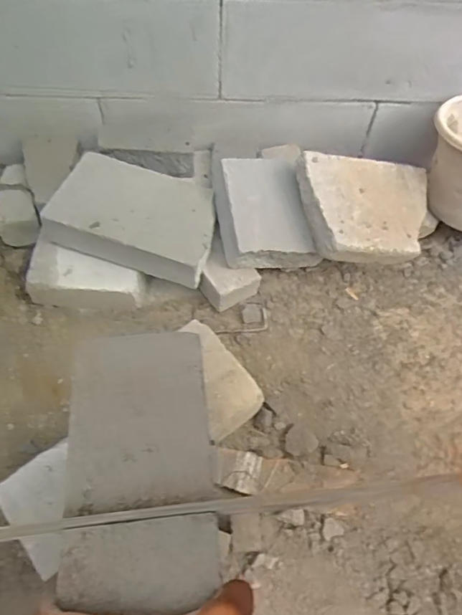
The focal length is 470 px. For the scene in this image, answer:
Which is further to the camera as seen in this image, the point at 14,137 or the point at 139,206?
the point at 14,137

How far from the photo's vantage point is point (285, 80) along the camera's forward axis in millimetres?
1028

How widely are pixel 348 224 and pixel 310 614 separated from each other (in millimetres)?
661

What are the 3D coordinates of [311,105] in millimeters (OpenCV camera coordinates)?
(183, -459, 1071)

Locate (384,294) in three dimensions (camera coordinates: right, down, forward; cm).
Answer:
(33.8, -2.9, 104.5)

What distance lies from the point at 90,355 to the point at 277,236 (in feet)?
2.095

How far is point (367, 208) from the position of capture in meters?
0.931

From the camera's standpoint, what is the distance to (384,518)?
788mm

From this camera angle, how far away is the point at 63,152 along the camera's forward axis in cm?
114.2

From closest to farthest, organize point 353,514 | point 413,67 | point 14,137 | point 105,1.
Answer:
1. point 353,514
2. point 105,1
3. point 413,67
4. point 14,137

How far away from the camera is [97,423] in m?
0.339

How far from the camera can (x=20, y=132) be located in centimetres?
114.1

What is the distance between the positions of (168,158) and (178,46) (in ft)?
0.762

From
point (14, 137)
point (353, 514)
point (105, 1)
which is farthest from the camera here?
point (14, 137)

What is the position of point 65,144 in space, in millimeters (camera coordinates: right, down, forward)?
(-396, -391, 1134)

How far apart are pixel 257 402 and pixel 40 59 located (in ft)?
2.725

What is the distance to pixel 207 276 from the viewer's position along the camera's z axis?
957 mm

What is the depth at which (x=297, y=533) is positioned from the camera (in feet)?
2.506

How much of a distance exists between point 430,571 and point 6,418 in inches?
30.16

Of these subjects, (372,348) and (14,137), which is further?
(14,137)

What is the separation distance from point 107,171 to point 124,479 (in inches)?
32.41

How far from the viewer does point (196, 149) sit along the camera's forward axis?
3.844 feet
